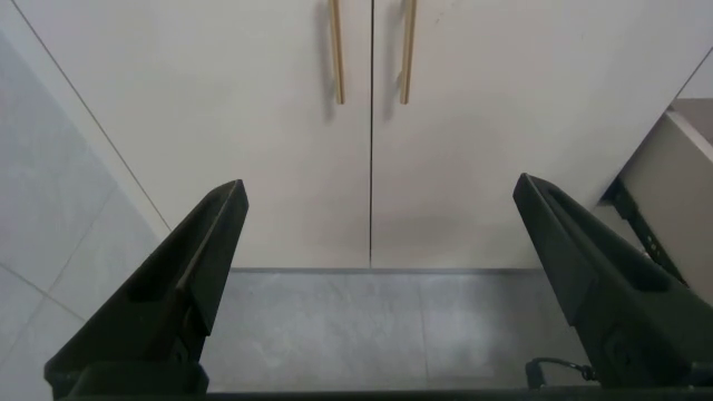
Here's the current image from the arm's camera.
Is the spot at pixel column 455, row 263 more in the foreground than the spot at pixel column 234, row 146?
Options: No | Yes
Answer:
No
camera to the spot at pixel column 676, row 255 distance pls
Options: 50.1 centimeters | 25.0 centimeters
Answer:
50.1 centimeters
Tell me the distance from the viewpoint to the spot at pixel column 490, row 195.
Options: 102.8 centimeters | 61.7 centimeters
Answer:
61.7 centimeters
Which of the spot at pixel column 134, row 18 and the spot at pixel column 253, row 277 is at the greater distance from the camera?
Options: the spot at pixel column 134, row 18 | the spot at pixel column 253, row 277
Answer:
the spot at pixel column 253, row 277
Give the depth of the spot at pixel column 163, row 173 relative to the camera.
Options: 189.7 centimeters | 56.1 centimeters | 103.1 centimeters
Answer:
56.1 centimeters
